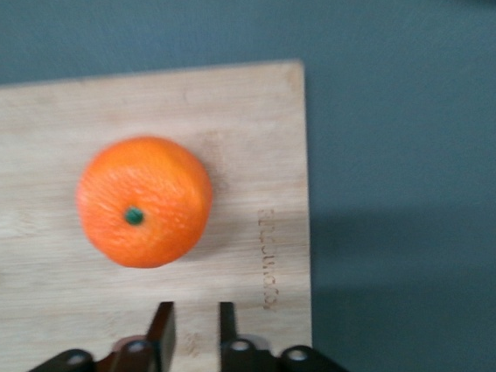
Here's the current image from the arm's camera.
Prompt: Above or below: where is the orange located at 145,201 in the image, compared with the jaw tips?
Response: The orange located at 145,201 appears above the jaw tips in the image.

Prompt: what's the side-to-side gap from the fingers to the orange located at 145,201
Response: For the orange located at 145,201: 2.3 cm to the left.

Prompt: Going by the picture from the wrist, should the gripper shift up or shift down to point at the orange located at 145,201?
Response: It has to go up to point at the orange located at 145,201.

